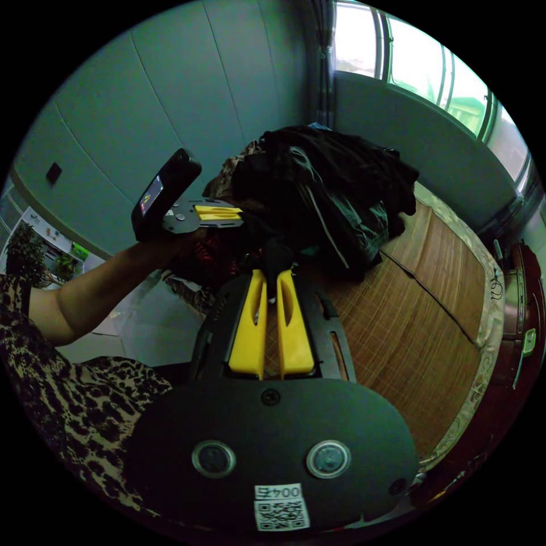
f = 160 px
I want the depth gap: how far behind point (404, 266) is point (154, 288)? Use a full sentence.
The distance from the camera to point (154, 288) minus the distance to point (404, 266) comes out to 1019 mm.
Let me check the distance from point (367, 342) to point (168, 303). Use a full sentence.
distance from point (367, 342) to point (168, 303) is roughly 2068 mm
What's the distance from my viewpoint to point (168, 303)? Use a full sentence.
Point (168, 303) has a depth from the camera of 1708 mm.
